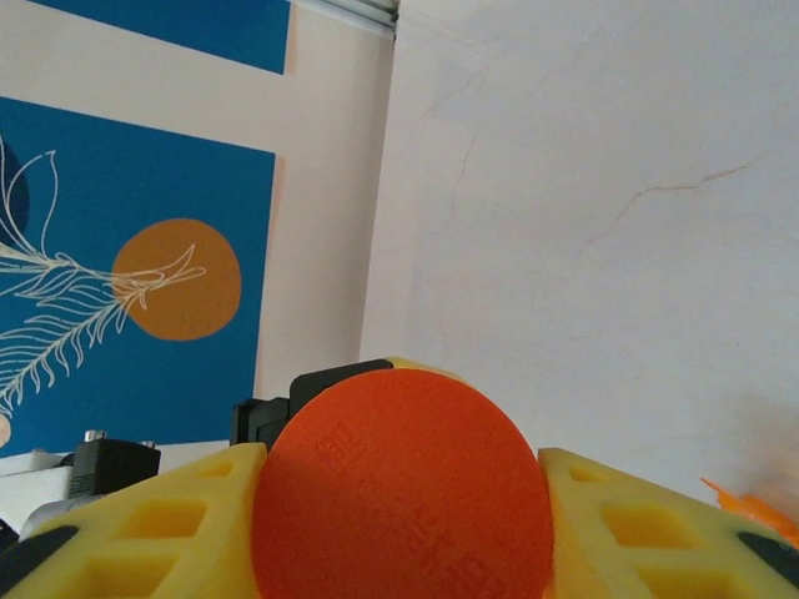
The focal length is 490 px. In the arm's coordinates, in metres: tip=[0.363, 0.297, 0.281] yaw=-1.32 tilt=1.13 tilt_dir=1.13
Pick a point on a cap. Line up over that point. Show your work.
Cap: pixel (406, 499)
Going straight down, the gripper lands at: (404, 474)
Gap right in the picture: about 0.015 m
Gap up in the picture: about -0.001 m
Picture right, in the arm's axes = (cos(yaw), sin(yaw)) = (cos(-1.32), sin(-1.32)) = (0.248, -0.969)
Picture up, in the arm's axes = (-sin(yaw), cos(yaw)) = (0.969, 0.248)
Move = gap right * picture right + gap up * picture up = 0.015 * (0.248, -0.969) + (-0.001) * (0.969, 0.248) = (0.003, -0.015) m
New position = tip + move = (0.363, 0.297) + (0.003, -0.015) = (0.366, 0.282) m
Distance to move = sqrt(0.003^2 + (-0.015)^2) = 0.015 m
Lined up before moving (within 0.02 m)? 0.015 < 0.02, so yes
